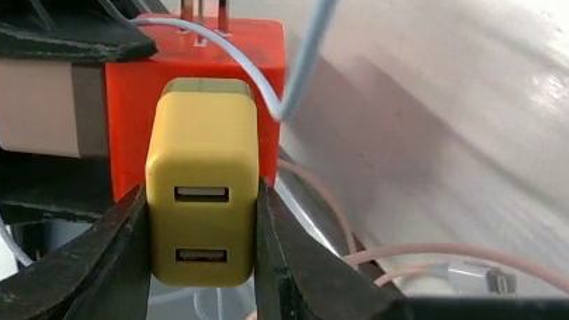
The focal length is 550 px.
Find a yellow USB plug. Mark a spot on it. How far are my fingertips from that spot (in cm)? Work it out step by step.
Where the fingertips would meet: at (203, 196), depth ~ 14.9 cm
Yellow USB plug: at (204, 143), depth ~ 12.6 cm
Forward = object depth - fingertip depth = 12.6 - 14.9 = -2.3 cm
Right of the fingertips ~ 0.1 cm
Down from the fingertips ~ -1.5 cm
Total distance = sqrt(forward**2 + right**2 + down**2) = sqrt((-2.3)**2 + 0.1**2 + (-1.5)**2) = 2.7 cm
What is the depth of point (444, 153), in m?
0.205
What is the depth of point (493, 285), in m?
0.189
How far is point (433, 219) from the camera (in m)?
0.211
